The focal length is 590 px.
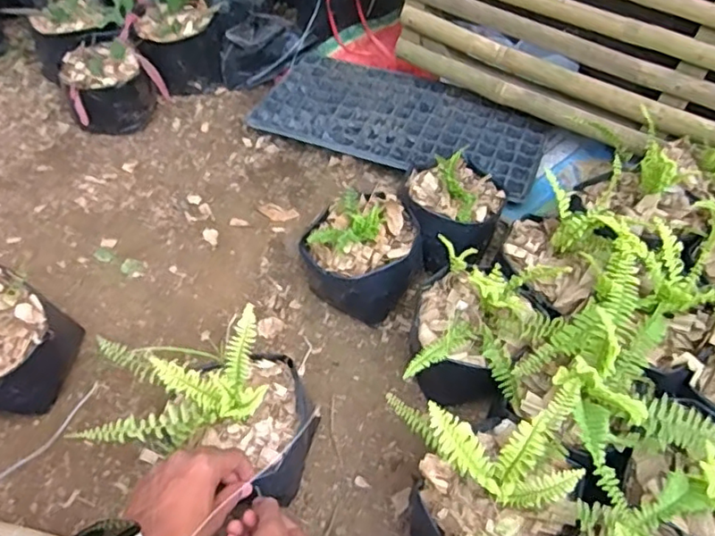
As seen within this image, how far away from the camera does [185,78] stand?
3.882ft

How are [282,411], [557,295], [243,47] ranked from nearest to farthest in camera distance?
1. [282,411]
2. [557,295]
3. [243,47]

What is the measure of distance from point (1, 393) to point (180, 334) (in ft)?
0.764

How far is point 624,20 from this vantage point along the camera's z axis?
902mm

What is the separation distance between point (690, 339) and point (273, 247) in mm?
604

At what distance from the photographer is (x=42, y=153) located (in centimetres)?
108.7

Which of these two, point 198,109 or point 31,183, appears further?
point 198,109

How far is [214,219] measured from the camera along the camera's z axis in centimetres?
99.3

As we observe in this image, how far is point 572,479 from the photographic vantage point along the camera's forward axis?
1.661ft

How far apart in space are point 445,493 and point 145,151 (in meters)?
0.832

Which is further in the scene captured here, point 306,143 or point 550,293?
point 306,143

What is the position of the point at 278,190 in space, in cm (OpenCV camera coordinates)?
(-14.1, -13.8, 105.3)

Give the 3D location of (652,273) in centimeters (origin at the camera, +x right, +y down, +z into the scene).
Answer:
(33.8, 0.7, 67.6)

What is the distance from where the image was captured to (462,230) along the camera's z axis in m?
0.846

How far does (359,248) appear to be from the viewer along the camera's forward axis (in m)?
0.820

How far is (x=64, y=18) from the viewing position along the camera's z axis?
3.893ft

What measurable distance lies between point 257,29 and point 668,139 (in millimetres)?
824

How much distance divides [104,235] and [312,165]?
1.242ft

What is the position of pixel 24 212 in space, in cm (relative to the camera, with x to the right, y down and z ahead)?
(-55.6, -9.3, 98.8)

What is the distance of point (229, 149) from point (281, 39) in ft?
0.990

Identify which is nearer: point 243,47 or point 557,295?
point 557,295

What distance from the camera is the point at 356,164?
1091 mm

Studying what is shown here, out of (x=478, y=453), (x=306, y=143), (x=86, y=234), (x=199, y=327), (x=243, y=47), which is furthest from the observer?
(x=243, y=47)
